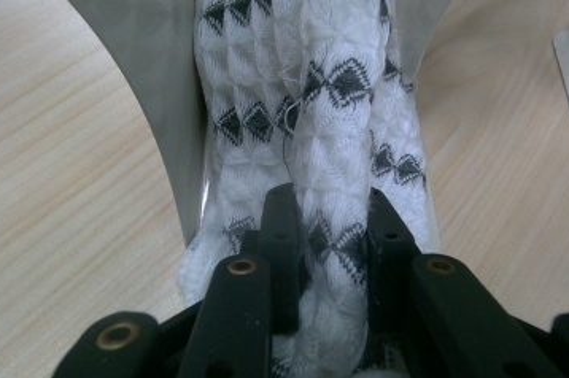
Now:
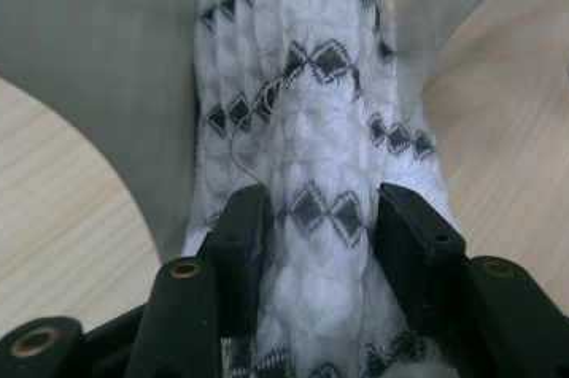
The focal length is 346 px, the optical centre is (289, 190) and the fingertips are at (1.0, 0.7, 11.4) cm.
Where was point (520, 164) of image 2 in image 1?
[510, 129]
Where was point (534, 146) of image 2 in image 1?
[523, 113]
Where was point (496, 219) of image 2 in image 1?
[490, 179]
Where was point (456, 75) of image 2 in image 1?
[451, 48]
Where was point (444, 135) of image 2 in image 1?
[439, 103]
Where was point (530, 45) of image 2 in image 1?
[517, 21]
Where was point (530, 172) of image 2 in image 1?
[519, 136]
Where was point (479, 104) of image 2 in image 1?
[472, 75]
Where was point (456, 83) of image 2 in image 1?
[451, 56]
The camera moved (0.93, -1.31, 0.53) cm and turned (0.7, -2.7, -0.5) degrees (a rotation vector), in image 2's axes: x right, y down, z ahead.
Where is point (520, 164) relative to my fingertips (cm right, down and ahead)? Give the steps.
Match in image 1: (510, 129)
Lens distortion: small
Corrected for the turn = (510, 129) rotated by (-0.7, 2.7, 0.5) degrees = (534, 134)
Parallax in y = 134 − 164 = -30 px
Pixels from centre = 134 − 190 = -56 px
Depth = (focal length × move down − pixels from centre × move ahead) / parallax = (346 × (-1.31) − (-56) × 0.53) / (-30) = (-453.26 − (-29.68)) / (-30) = -423.58 / (-30) = 14.1 cm
Right of the camera = (x − centre x) × depth / focal length = (520 − 289) × 14.1 / 346 = 9.4 cm
Down from the camera = (y − centre y) × depth / focal length = (164 − 190) × 14.1 / 346 = -1.1 cm
Offset = (right, down, depth) − fingertips = (9.4, -1.1, 14.1) − (1.0, 0.7, 11.4) = (8.4, -1.8, 2.7) cm
Would closing now pinch that exact spot? no
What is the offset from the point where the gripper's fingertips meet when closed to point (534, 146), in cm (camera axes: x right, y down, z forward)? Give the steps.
Match in image 1: (523, 113)
Lens distortion: small
Corrected for the turn = (523, 113) rotated by (-0.7, 2.7, 0.5) degrees = (548, 117)
Parallax in y = 117 − 146 = -29 px
Pixels from centre = 117 − 190 = -73 px
Depth = (focal length × move down − pixels from centre × move ahead) / parallax = (346 × (-1.31) − (-73) × 0.53) / (-29) = (-453.26 − (-38.69)) / (-29) = -414.57 / (-29) = 14.3 cm
Right of the camera = (x − centre x) × depth / focal length = (534 − 289) × 14.3 / 346 = 10.1 cm
Down from the camera = (y − centre y) × depth / focal length = (146 − 190) × 14.3 / 346 = -1.8 cm
Offset = (right, down, depth) − fingertips = (10.1, -1.8, 14.3) − (1.0, 0.7, 11.4) = (9.1, -2.5, 2.9) cm
Would closing now pinch that exact spot? no
